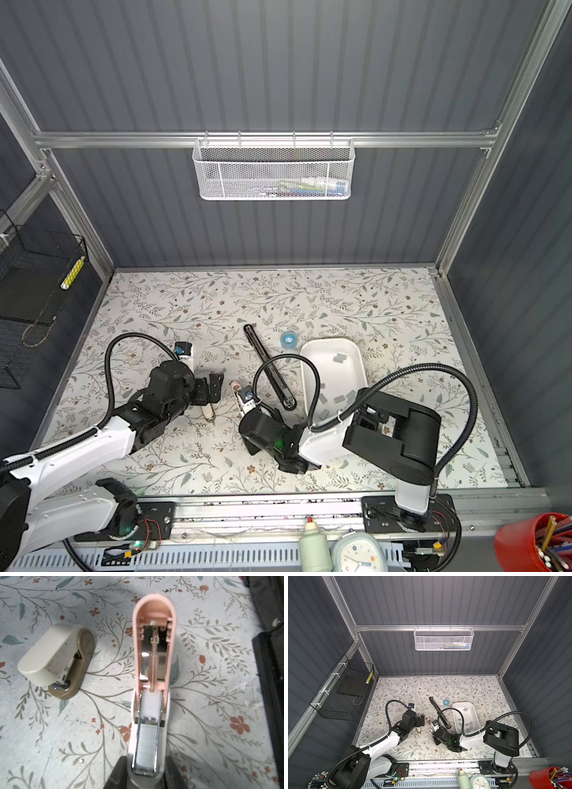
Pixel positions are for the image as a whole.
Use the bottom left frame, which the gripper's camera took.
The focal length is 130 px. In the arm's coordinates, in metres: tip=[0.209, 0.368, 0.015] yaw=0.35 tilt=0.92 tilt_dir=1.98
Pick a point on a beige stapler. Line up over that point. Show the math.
Beige stapler: pixel (47, 656)
Where the gripper would land: (144, 763)
Gap right in the image ≈ -0.067 m
Gap up in the image ≈ 0.067 m
Image right, in the arm's axes = (cos(yaw), sin(yaw)) = (cos(0.35), sin(0.35)) = (0.939, 0.343)
Image up, in the arm's axes = (-sin(yaw), cos(yaw)) = (-0.343, 0.939)
Move = gap right × image right + gap up × image up = -0.067 × (0.939, 0.343) + 0.067 × (-0.343, 0.939) = (-0.086, 0.040) m
Goal = tip + move = (0.209, 0.368) + (-0.086, 0.040) = (0.123, 0.408) m
Distance to move = √((-0.086)² + 0.040²) = 0.095 m
Already lined up (within 0.02 m)? 0.095 ≥ 0.02, so no
